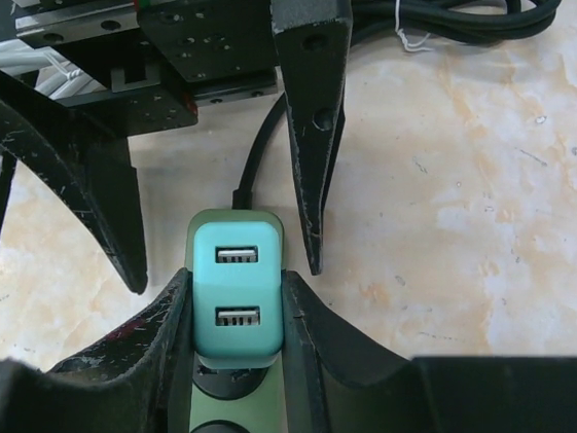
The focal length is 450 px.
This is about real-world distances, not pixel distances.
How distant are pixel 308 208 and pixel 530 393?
0.15 metres

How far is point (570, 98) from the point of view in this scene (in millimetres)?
247

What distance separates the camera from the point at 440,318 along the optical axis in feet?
0.72

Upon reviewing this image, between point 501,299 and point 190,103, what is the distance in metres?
0.17

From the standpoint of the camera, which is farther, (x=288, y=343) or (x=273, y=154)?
(x=273, y=154)

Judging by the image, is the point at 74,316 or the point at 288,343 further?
the point at 74,316

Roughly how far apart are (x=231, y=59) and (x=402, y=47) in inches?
5.46

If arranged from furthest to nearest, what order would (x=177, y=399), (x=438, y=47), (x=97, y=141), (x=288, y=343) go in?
(x=438, y=47) > (x=97, y=141) > (x=288, y=343) > (x=177, y=399)

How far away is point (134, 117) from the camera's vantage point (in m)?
0.19

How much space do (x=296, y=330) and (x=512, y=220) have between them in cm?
17.5

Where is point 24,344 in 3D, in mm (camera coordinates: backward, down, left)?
(-223, 67, 139)

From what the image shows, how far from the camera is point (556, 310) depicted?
219 millimetres

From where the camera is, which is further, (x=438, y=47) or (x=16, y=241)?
(x=438, y=47)

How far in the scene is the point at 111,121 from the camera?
7.69 inches

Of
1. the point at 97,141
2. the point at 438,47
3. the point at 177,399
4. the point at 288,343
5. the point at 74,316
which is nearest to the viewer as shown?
the point at 177,399

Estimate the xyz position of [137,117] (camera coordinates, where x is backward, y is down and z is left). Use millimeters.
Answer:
(-195, -44, 68)

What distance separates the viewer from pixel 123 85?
0.17 meters

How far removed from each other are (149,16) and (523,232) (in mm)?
199

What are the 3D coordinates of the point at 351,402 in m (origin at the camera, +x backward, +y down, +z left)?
(-0.048, 0.020, -0.007)

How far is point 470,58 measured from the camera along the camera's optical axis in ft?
0.84

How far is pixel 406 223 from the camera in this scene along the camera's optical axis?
23.3 cm

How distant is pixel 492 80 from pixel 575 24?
0.194 feet

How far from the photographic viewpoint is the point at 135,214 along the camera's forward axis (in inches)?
8.47
